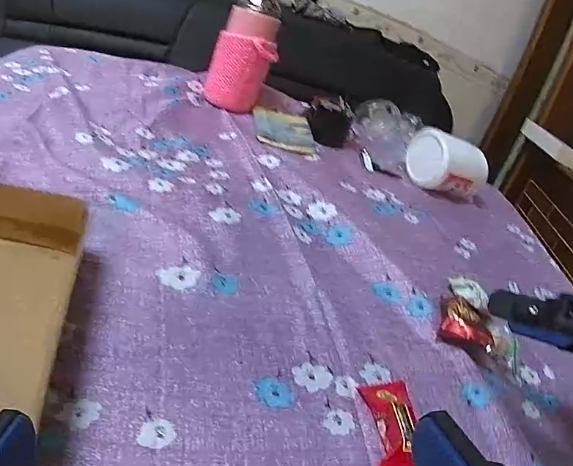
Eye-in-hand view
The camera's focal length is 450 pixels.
<question>Which is further into the scene, point (327,449) or point (162,95)? Answer in a sentence.</question>
<answer>Point (162,95), it's more distant.</answer>
<question>Distance of point (418,205) from the lens? Tell me briefly.</question>
<answer>22 in.</answer>
<question>Point (61,71) — depth? Answer in a sentence.</question>
<answer>It's roughly 21 in from the lens.</answer>
<question>Distance between point (444,231) and point (418,205) please
Tell me briefly.</question>
<answer>Straight line: 2 in.</answer>
<question>For this image, determine the depth of point (15,100). Tell me briefly.</question>
<answer>Looks like 16 in.</answer>
